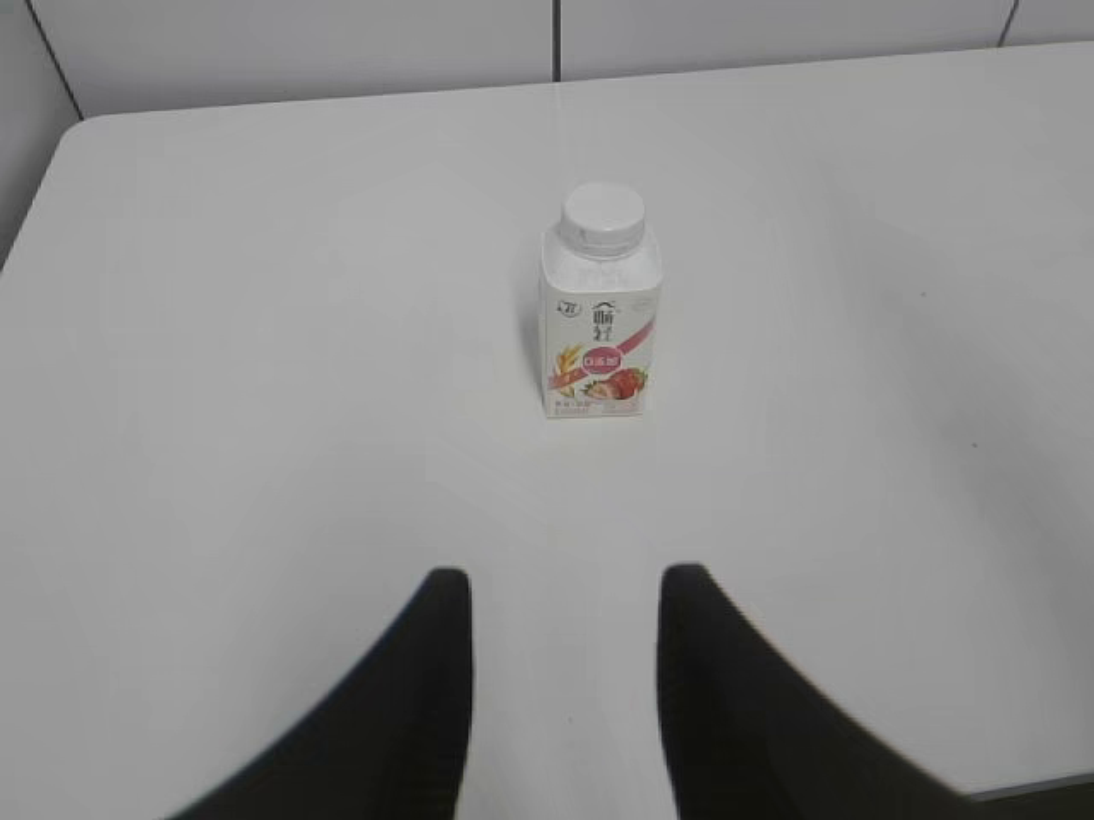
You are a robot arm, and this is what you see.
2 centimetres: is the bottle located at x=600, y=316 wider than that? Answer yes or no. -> Yes
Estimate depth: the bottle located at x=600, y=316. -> 387 millimetres or so.
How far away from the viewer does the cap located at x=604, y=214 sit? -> 365 millimetres from the camera.
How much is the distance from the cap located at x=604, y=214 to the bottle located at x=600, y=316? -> Approximately 48 millimetres.
